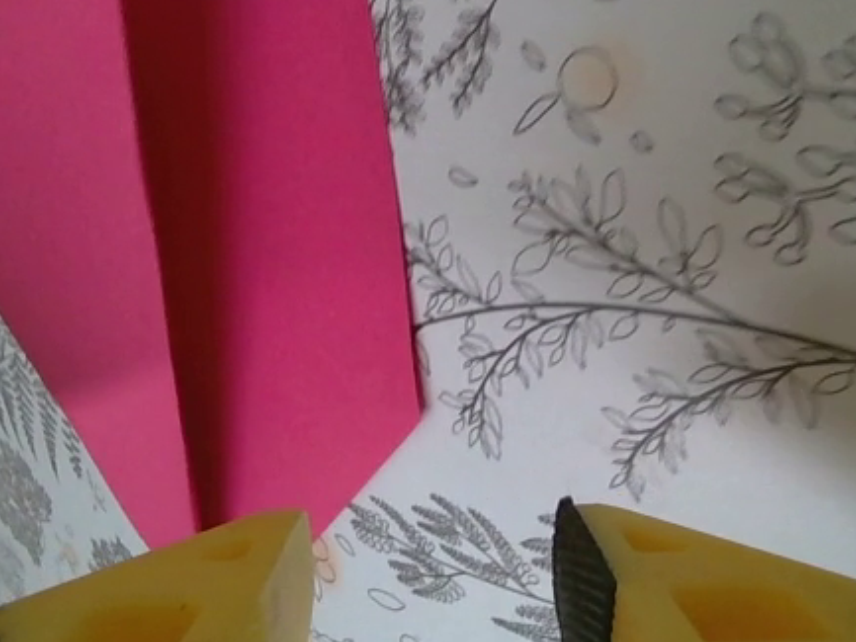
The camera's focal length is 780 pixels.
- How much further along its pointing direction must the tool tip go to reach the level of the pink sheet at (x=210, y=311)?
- Close to 8.6 cm.
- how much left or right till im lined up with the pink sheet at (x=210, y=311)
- Roughly 5.1 cm left for the pink sheet at (x=210, y=311).
